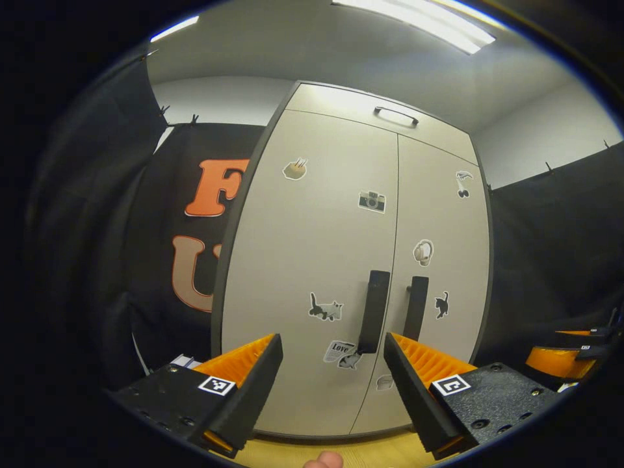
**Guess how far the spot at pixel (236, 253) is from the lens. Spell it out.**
Twenty-seven centimetres

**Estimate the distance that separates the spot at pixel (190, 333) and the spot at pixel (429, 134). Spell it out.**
One hundred two centimetres

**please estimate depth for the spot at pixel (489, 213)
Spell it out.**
Thirty-three centimetres

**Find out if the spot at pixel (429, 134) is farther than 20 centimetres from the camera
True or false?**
True

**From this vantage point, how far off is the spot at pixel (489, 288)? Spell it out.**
Twenty-nine centimetres

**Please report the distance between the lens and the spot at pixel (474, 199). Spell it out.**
Thirty-three centimetres

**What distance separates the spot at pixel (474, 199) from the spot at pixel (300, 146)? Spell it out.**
Thirty-seven centimetres

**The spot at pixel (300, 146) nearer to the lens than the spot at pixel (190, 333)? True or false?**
True

